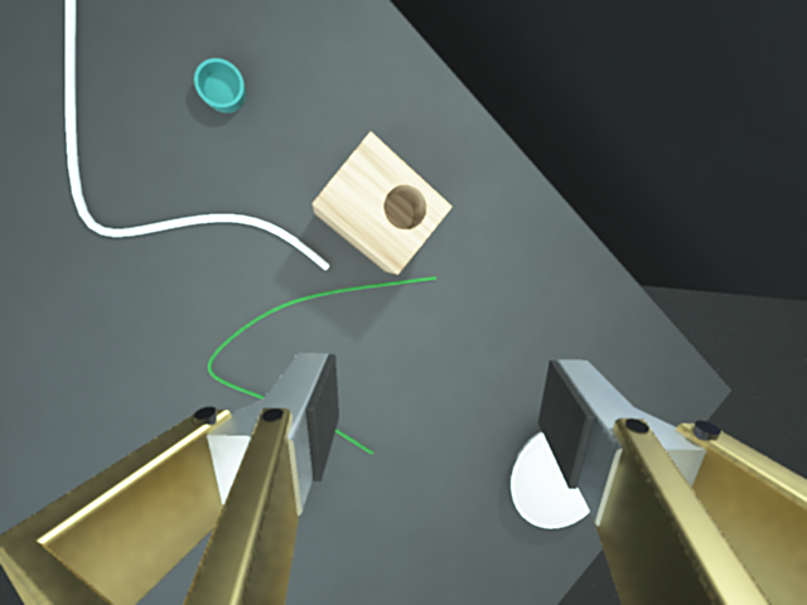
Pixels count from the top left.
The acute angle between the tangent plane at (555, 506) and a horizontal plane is 41°.
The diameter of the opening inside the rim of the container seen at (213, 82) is 3.6 centimetres.
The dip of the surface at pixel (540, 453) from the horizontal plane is 1°.
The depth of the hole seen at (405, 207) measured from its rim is 5.4 centimetres.
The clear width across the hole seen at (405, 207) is 3.9 centimetres.
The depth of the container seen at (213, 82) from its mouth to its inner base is 1.5 centimetres.
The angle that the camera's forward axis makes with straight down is 14°.
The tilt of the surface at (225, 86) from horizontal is 0°.
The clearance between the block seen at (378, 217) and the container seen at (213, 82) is 11.3 centimetres.
